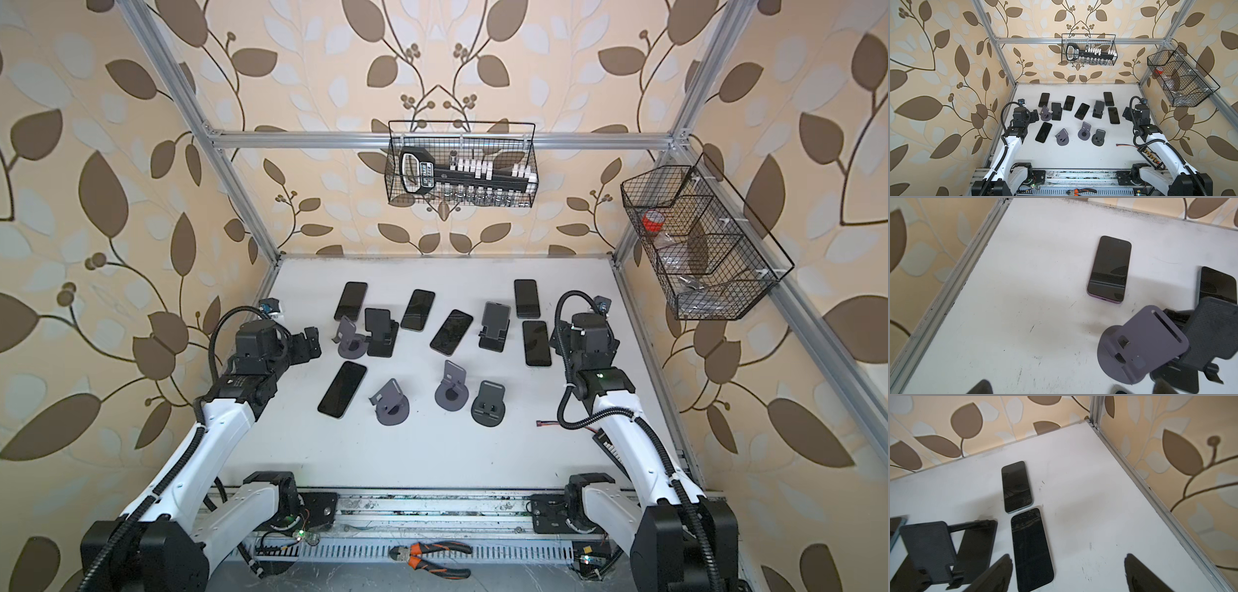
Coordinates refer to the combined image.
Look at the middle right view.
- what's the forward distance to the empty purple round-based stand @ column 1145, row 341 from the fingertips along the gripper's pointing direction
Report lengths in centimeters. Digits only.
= 9
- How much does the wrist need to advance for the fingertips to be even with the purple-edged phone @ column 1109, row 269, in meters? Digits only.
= 0.26
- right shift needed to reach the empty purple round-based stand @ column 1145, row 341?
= Yes.
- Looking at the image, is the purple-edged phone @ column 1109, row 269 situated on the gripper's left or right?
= right
